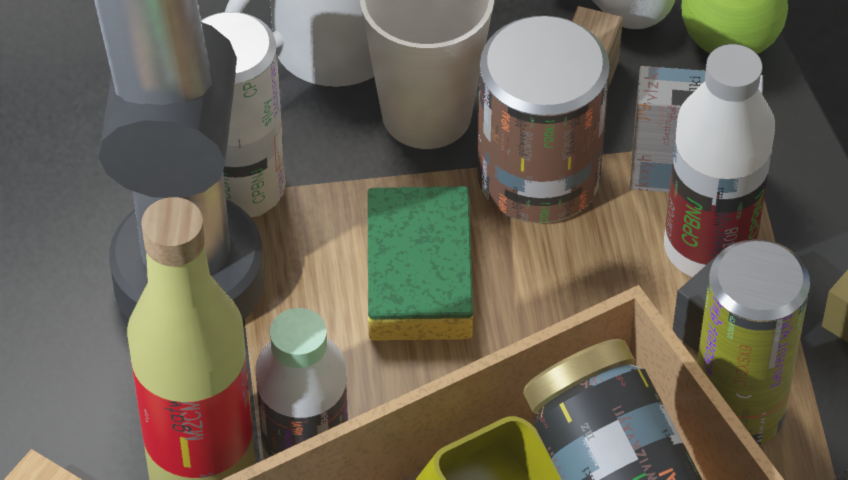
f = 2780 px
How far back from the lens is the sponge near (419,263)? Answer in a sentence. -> The depth is 1.60 meters.
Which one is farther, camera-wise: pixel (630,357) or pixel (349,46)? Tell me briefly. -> Farther: pixel (349,46)
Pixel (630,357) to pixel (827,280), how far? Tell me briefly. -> 0.23 meters or so.
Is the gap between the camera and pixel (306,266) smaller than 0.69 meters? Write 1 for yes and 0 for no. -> 0
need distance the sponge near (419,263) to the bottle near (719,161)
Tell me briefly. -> approx 0.19 meters
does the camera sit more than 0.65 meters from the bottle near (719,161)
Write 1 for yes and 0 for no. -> 1
